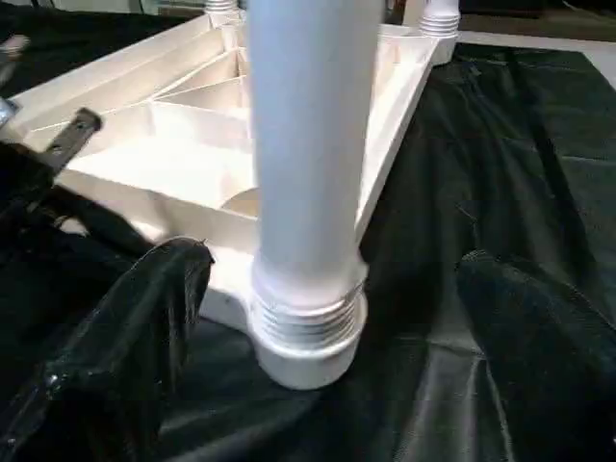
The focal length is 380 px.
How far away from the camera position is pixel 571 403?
65 millimetres

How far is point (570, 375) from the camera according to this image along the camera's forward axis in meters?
0.065

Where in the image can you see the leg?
(308,125)

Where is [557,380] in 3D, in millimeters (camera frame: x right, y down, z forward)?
(46, 27, 68)

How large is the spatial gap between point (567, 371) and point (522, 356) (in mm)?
11

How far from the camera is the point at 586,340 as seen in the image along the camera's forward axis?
0.211 feet

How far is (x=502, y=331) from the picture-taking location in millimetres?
83

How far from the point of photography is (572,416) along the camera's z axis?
6.5 cm

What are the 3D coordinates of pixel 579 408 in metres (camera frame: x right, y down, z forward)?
(0.047, 0.030, 0.064)

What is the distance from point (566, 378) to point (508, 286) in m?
0.021

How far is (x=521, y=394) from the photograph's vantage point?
77 millimetres

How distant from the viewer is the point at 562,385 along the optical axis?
2.64 inches

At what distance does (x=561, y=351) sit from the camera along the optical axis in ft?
0.221
